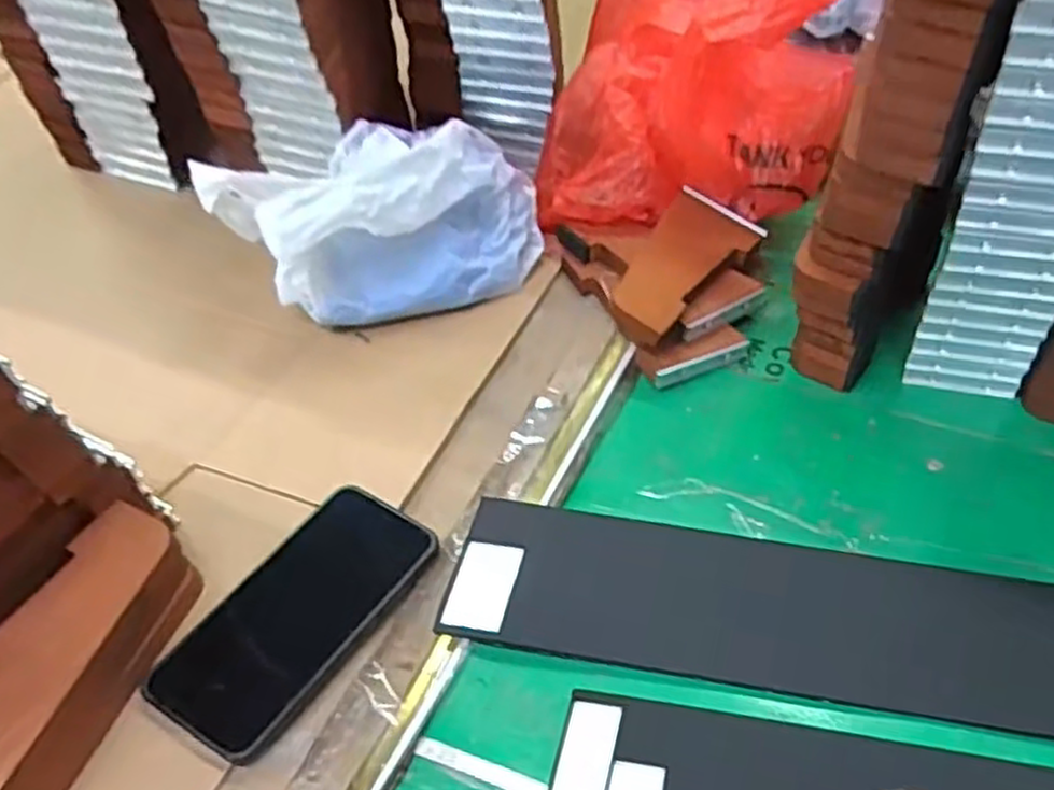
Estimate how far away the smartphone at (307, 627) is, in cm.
46.1
